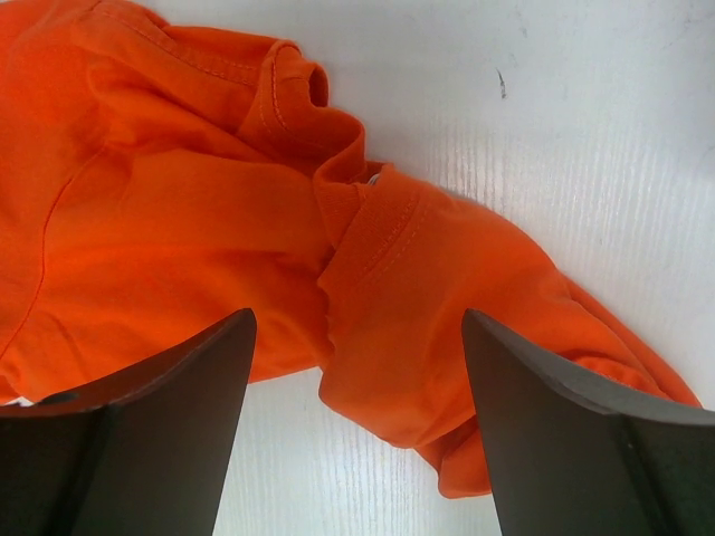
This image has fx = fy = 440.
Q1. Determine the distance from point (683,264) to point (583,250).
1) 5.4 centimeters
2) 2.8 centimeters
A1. 1

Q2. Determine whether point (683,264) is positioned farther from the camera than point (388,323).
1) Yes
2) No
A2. 1

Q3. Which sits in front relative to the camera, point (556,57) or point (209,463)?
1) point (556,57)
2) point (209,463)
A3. 2

